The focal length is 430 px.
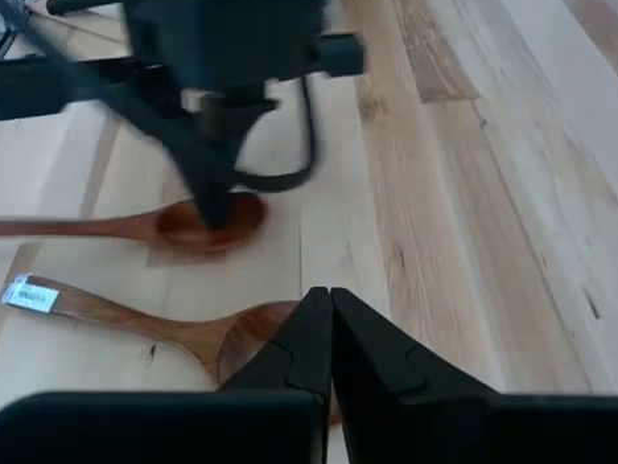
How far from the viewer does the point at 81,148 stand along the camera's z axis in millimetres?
307

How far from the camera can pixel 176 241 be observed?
0.822ft

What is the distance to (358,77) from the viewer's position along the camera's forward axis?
324mm

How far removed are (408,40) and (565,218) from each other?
191mm

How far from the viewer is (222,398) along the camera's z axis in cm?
3.5

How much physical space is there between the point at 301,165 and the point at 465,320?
134mm

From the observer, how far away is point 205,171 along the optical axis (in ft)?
0.760

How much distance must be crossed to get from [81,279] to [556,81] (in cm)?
33.4

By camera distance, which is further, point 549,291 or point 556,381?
point 549,291

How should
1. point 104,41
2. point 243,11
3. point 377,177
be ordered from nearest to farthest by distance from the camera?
1. point 243,11
2. point 377,177
3. point 104,41

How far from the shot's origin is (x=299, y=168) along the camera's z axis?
0.902 feet

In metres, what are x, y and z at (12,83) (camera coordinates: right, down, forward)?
(-0.121, -0.060, 0.169)

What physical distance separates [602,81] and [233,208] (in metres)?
0.262

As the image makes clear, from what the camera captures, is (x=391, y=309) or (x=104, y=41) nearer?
(x=391, y=309)

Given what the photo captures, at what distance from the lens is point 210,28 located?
0.148m

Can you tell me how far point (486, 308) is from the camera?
0.696 ft

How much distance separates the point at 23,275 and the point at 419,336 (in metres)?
0.215

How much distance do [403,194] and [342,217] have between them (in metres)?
0.039

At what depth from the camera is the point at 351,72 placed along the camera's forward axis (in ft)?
0.789

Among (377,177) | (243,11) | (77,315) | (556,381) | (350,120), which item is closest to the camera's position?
(243,11)

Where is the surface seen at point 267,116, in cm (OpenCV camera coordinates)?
(-3.0, -8.2, 30.7)

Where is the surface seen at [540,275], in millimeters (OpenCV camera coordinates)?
(116, 22, 219)
